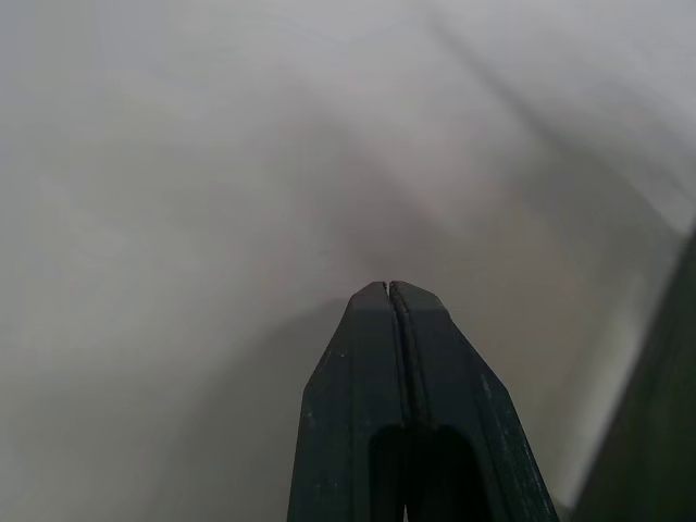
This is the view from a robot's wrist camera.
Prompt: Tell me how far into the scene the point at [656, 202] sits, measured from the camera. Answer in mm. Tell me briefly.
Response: Estimated at 174 millimeters.

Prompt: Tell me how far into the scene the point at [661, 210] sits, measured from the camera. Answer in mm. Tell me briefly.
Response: Estimated at 173 millimeters.

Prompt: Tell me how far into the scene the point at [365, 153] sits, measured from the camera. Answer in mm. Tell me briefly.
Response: Estimated at 130 millimeters.

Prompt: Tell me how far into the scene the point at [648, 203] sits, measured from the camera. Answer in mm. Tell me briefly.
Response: Estimated at 172 millimeters.

